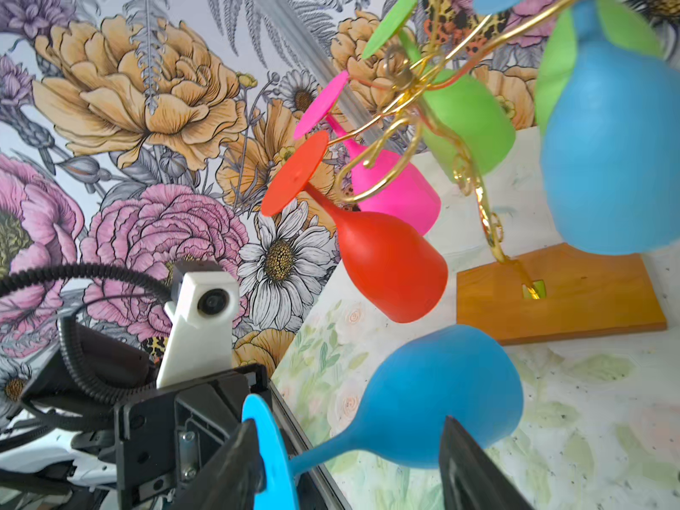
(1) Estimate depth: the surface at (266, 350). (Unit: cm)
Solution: About 78.4 cm from the camera.
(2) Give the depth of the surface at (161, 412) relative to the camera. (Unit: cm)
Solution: That's 17.7 cm.
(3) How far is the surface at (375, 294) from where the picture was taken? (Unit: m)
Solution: Close to 0.262 m.
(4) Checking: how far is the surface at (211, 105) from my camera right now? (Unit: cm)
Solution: Roughly 66.3 cm.
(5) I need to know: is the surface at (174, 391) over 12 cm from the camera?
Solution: yes
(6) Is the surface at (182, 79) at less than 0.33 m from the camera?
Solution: no
